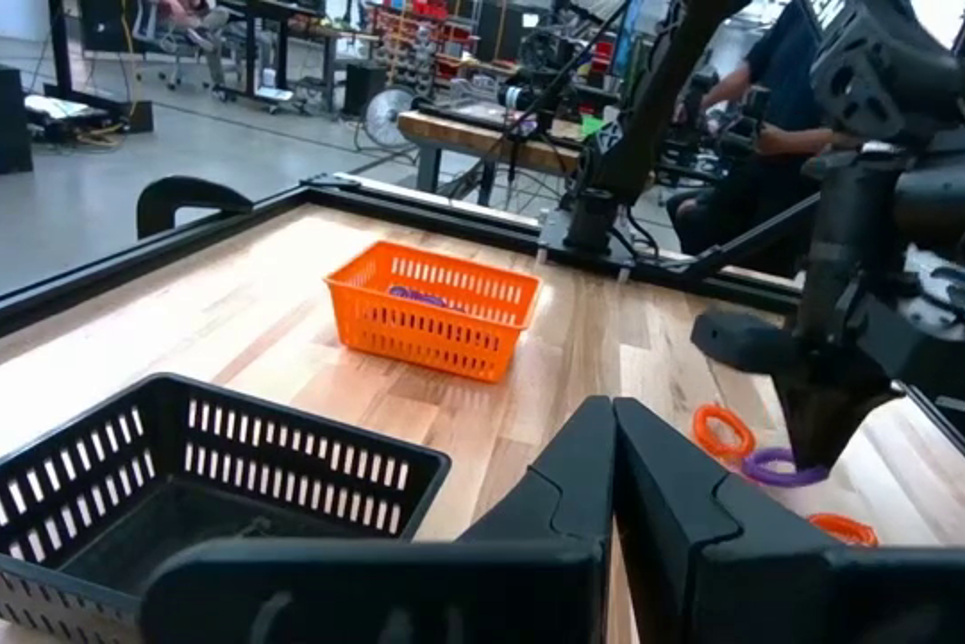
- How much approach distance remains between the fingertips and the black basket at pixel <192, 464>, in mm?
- Still 154 millimetres.
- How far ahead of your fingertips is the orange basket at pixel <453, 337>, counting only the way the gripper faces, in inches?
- Close to 12.0 inches.
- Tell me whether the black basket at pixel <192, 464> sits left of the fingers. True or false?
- True.
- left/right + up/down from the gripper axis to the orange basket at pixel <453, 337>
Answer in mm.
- Shift 96 millimetres to the left and 98 millimetres down.
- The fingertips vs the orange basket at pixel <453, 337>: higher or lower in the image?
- The fingertips are lower in the image.
